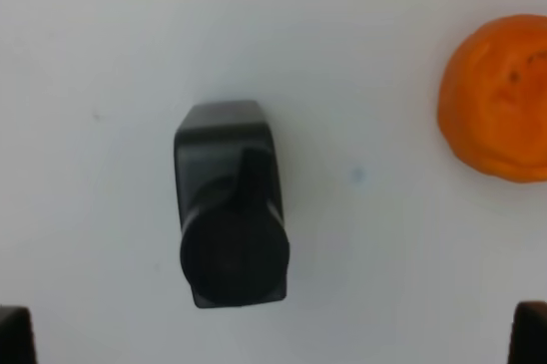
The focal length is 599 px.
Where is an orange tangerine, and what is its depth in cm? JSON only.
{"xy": [509, 98], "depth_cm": 24.9}
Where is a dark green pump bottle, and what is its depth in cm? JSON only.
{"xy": [232, 210], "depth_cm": 17.4}
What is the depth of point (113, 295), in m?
0.311
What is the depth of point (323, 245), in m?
0.311
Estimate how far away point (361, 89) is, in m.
0.295
